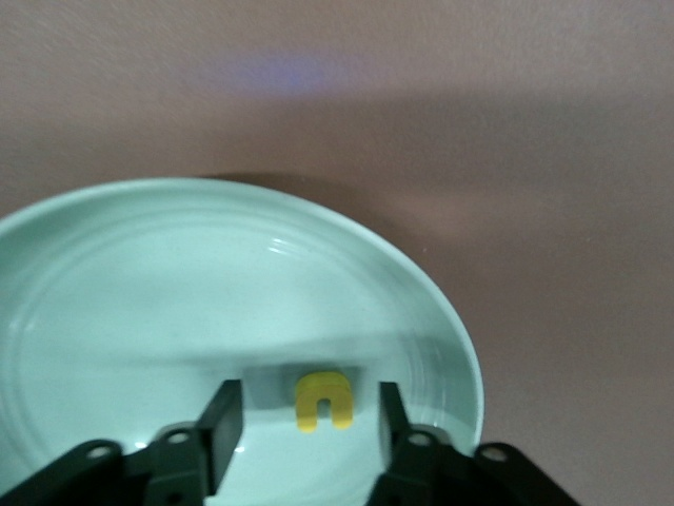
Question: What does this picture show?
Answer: A black two-fingered gripper is positioned over a pale green dish holding a small yellow arch-shaped piece, on a brownish surface.

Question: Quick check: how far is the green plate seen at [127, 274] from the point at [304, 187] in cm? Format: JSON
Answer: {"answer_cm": 6.8}

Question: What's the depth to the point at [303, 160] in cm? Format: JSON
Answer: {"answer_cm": 13.6}

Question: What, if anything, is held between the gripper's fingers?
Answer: Nothing; the fingers are open.

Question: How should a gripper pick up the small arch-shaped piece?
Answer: Gently pinch its two outer sides.

